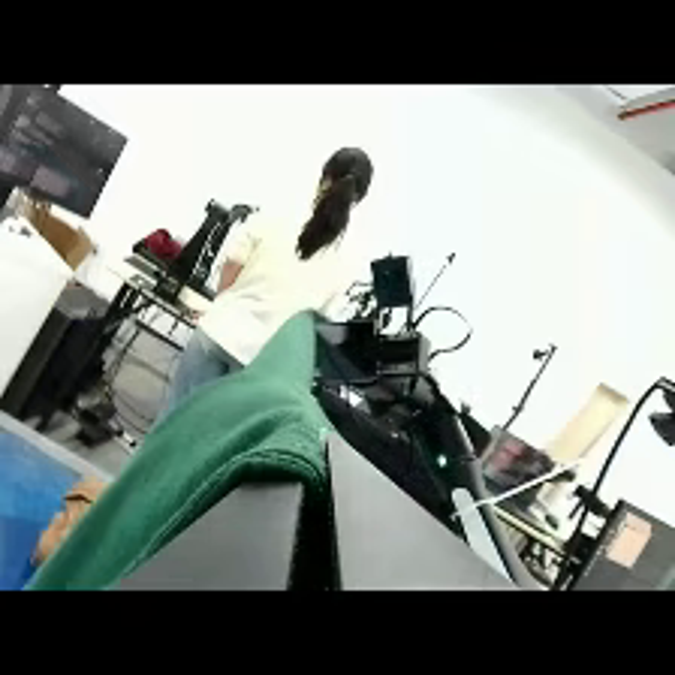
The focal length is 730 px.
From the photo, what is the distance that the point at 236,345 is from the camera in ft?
7.962

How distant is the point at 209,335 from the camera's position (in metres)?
2.447

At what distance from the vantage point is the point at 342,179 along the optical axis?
7.716 feet

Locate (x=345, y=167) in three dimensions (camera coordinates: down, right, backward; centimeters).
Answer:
(-59.3, 9.9, -236.2)

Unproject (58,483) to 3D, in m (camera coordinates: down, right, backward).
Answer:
(0.220, -0.417, -1.179)

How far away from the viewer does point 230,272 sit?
8.164 feet

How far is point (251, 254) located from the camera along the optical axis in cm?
245.5

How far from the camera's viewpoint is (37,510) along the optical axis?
1081 mm

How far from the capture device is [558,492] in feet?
11.598

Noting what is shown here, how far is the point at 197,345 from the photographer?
8.190 feet

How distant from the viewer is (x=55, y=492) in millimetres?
1149
